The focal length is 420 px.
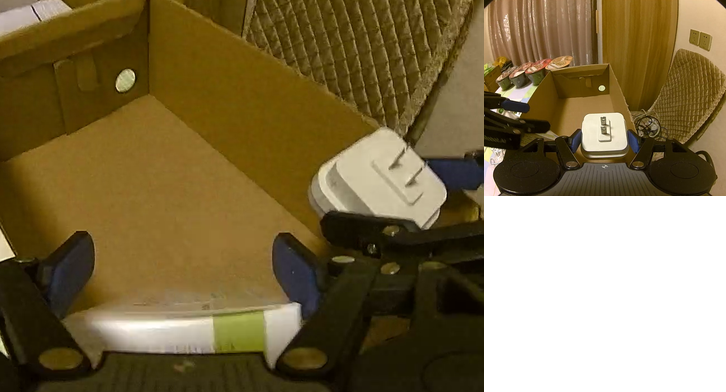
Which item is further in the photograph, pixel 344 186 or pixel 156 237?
pixel 156 237

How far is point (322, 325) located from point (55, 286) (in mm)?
70

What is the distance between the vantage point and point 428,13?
56.5 cm

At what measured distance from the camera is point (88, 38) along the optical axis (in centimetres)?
32.9

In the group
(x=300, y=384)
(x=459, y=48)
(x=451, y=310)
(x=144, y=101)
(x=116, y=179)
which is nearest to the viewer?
(x=300, y=384)

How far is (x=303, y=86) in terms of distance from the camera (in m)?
0.281

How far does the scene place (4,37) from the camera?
0.271 meters

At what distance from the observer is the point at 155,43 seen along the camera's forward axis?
0.382 metres

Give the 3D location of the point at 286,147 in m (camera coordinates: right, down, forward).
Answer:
(0.035, -0.038, 0.328)

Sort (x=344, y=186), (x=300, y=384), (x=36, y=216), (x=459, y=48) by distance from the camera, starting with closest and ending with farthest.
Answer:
(x=300, y=384) → (x=344, y=186) → (x=36, y=216) → (x=459, y=48)

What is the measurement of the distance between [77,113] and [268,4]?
55.2cm

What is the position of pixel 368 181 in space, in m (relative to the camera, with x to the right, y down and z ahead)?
(0.063, -0.006, 0.202)

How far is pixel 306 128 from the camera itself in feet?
0.985

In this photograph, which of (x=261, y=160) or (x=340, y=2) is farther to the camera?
(x=340, y=2)

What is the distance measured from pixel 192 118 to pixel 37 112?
0.151 metres

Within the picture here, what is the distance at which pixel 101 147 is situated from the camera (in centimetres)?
38.4

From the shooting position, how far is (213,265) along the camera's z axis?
1.081 feet

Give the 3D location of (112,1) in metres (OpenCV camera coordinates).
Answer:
(-0.111, -0.169, 0.322)

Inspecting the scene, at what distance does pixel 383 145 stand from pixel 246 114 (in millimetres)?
154

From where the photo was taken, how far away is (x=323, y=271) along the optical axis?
113mm

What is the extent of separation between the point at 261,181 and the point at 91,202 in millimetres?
152

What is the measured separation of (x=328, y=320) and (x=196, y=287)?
0.247 m

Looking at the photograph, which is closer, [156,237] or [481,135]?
[156,237]
